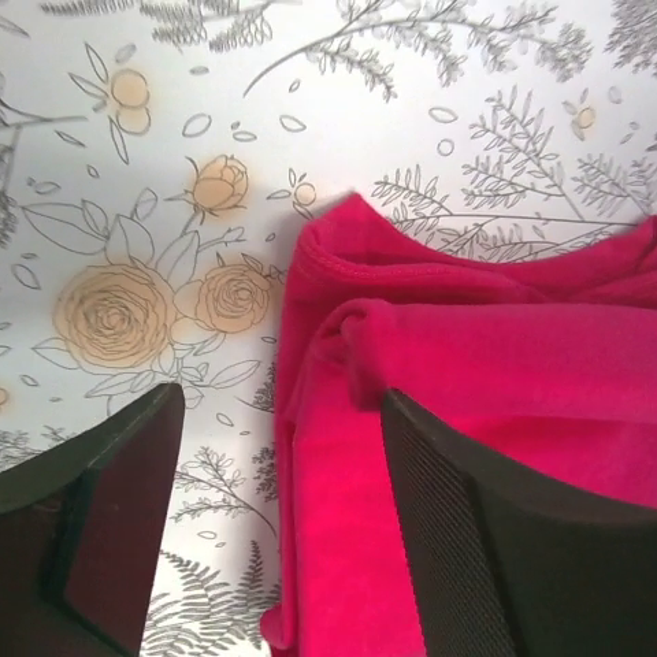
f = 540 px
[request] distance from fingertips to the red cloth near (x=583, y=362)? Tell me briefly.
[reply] The red cloth near (x=583, y=362) is located 10.5 cm from the end effector's fingertips.
